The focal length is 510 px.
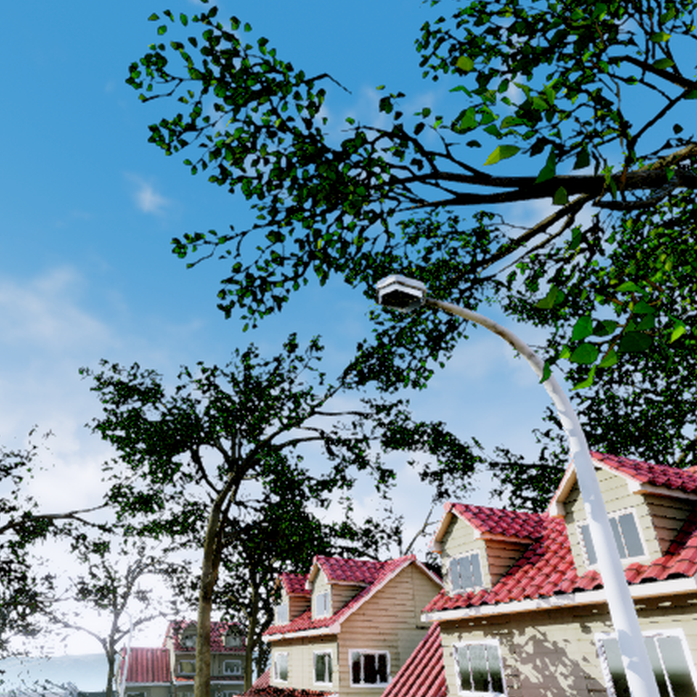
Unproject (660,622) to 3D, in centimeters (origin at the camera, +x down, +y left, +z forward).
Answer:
(553, -620, 1053)

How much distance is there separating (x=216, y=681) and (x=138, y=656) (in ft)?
30.9

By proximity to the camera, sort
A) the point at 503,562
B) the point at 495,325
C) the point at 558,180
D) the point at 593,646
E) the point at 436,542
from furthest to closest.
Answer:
the point at 436,542 > the point at 503,562 > the point at 593,646 > the point at 558,180 > the point at 495,325

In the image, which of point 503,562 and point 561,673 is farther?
point 503,562

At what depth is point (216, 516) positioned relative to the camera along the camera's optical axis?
36.7 meters

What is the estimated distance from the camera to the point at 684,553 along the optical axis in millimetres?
10490

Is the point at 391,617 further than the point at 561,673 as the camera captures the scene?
Yes

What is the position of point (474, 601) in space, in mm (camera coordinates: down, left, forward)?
(7128, -3464, 14250)

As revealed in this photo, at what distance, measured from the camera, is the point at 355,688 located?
66.6 feet

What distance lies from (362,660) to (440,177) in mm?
20987

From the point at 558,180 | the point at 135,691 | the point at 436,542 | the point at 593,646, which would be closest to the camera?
the point at 558,180

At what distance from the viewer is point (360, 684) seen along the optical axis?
67.1 ft

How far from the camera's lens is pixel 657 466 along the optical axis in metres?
13.5

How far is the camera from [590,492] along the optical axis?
5.56 meters

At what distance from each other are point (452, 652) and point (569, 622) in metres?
4.50

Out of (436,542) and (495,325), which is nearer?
(495,325)

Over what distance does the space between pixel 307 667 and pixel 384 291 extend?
23101 mm

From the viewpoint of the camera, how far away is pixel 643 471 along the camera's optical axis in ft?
39.9

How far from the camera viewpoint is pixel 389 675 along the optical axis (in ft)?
69.7

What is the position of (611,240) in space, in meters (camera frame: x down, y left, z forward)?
(-1.98, -4.88, 10.45)

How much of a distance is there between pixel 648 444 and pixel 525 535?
738 inches

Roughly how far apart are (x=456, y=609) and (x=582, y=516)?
5.29 metres

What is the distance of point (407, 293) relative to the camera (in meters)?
5.63
